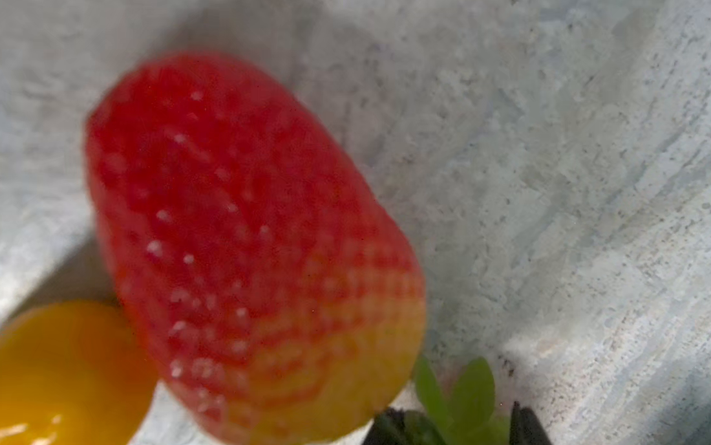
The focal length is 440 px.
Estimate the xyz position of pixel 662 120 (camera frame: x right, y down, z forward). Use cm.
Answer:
(7.4, -2.3, 9.1)

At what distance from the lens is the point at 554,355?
11.4 centimetres

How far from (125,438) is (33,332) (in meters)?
0.021

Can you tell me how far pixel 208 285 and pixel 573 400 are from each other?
0.110m

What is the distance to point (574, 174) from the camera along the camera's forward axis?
93mm

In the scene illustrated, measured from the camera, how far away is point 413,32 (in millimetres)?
77

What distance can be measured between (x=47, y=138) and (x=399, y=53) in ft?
0.185

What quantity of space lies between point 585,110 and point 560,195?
1.9 centimetres

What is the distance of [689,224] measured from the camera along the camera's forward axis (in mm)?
104

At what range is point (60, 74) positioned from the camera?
75 millimetres

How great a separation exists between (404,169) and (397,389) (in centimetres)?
3.8

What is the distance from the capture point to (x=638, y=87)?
0.284ft

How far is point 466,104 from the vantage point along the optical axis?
0.084m

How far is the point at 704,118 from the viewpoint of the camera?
9.2 centimetres

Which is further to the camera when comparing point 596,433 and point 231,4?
point 596,433

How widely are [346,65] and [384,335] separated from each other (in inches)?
1.72

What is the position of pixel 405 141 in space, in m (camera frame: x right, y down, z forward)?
(0.010, -0.015, 0.085)

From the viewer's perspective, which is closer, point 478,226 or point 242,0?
point 242,0

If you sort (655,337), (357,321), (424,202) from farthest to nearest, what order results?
(655,337), (424,202), (357,321)

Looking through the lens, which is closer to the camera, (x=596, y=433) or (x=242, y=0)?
(x=242, y=0)

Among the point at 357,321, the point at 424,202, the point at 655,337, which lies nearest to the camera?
the point at 357,321

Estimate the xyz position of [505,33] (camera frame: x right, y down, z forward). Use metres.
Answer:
(0.029, -0.035, 0.079)

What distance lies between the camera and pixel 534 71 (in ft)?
0.270
